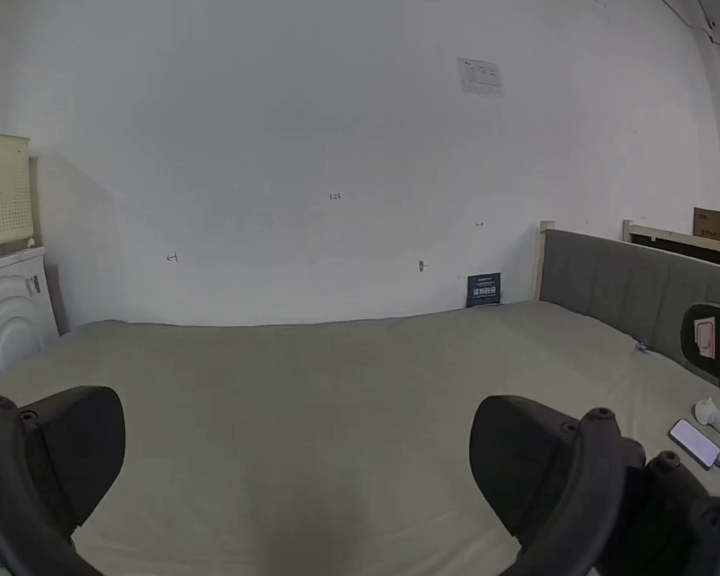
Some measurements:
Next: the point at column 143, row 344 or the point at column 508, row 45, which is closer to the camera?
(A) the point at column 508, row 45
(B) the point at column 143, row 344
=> (B)
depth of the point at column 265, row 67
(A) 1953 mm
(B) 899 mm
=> (B)
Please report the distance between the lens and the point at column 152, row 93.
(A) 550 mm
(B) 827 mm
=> (B)
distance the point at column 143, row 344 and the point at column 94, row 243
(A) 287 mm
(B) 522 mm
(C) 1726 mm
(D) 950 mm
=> (B)
